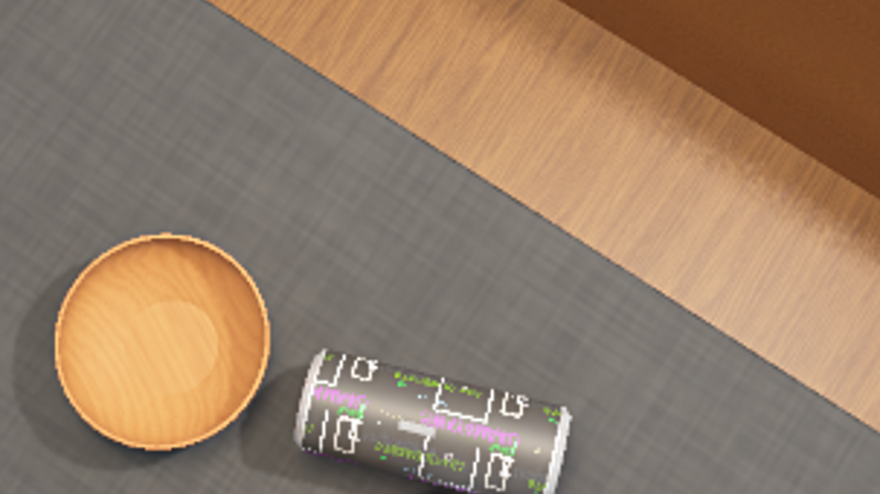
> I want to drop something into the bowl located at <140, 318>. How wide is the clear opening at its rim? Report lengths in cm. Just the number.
11
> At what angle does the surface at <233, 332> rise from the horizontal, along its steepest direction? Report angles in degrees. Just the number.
28
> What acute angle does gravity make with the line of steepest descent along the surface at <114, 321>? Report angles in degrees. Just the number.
63
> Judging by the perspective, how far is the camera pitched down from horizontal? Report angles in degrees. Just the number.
80
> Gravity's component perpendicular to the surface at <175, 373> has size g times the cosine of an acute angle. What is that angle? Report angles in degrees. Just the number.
0
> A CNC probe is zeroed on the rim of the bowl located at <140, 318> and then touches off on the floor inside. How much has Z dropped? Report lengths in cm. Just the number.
3
